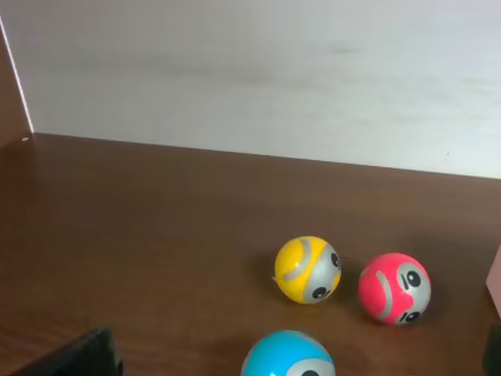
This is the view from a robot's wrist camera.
### Give me the fingertip distance to the blue ball seen at (287, 369). (Unit: inches) Format: JSON
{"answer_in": 5.5}

### How far apart are the jaw tips and the yellow ball seen at (308, 262) in inches? Format: JSON
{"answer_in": 8.9}

